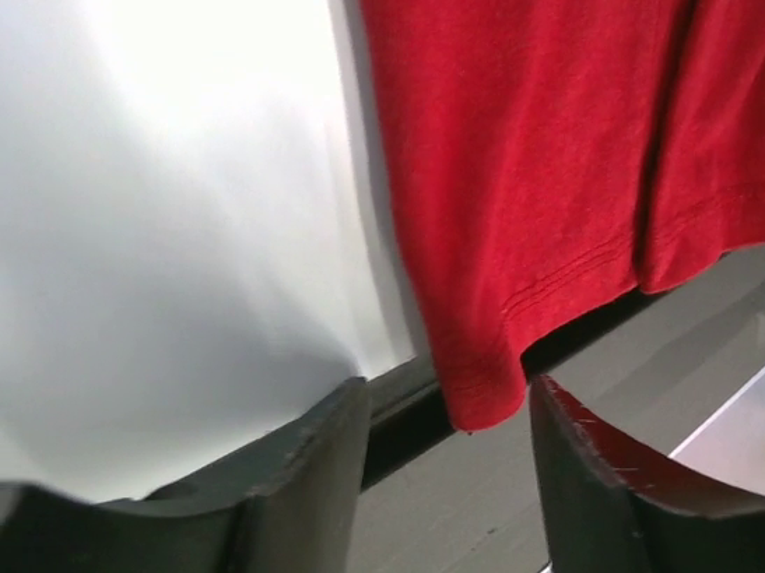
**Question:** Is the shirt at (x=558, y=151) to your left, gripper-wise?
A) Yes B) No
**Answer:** B)

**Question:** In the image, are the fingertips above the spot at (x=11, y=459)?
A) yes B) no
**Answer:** A)

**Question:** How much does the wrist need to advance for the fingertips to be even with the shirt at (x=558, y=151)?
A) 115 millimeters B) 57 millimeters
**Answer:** B)

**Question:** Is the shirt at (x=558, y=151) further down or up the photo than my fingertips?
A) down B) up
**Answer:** B)

